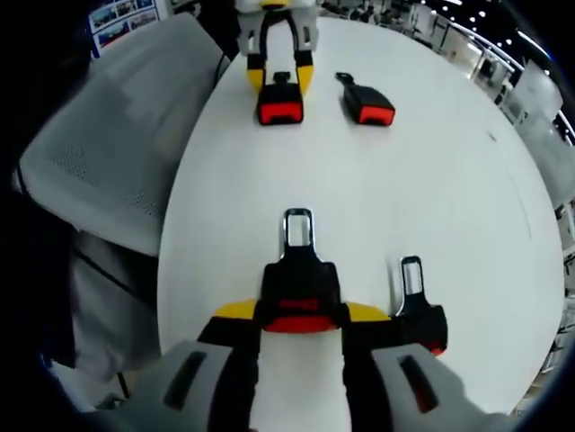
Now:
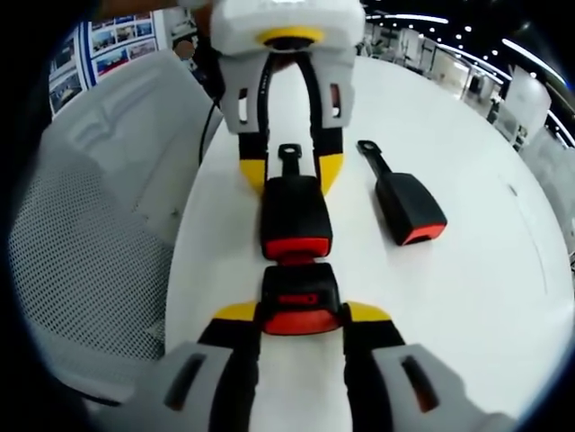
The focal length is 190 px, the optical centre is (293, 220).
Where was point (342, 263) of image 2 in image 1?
[313, 128]
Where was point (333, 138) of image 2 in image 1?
[306, 57]
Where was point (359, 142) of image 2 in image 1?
[337, 73]
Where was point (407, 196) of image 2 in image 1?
[362, 93]
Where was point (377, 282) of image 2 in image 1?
[339, 140]
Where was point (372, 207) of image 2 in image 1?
[340, 106]
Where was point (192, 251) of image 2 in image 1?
[207, 130]
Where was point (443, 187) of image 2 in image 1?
[407, 106]
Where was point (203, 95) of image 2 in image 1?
[214, 47]
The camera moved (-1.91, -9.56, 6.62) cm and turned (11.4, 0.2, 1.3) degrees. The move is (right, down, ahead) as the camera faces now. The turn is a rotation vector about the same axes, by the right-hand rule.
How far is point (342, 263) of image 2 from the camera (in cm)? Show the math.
In image 1: (313, 128)
Lens distortion: too large to triangulate
Depth by eye ≈ 14.3 cm
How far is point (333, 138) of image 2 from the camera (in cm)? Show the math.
In image 1: (306, 57)
Lens distortion: too large to triangulate
Depth by eye ≈ 13.2 cm
